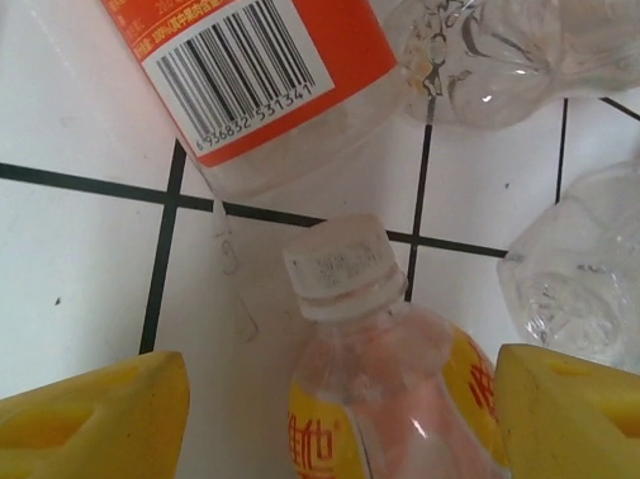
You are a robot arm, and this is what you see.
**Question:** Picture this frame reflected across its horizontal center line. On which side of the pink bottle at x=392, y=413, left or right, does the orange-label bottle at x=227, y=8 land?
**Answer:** left

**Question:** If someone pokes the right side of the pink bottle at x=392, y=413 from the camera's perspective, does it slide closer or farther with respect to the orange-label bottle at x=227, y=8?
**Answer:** closer

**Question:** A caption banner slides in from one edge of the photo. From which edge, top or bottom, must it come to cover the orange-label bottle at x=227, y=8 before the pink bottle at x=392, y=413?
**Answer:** top

